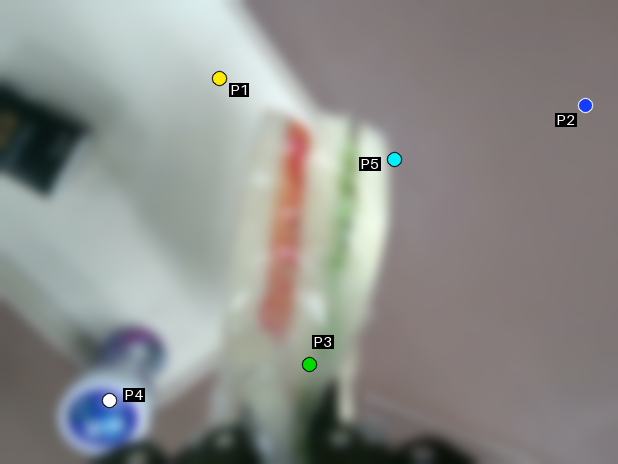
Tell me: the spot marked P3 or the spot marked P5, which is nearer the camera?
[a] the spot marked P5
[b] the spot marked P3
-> b
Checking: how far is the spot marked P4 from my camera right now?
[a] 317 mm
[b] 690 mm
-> a
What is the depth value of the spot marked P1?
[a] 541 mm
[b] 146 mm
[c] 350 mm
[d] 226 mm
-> c
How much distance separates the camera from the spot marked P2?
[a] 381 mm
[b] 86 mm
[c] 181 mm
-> a
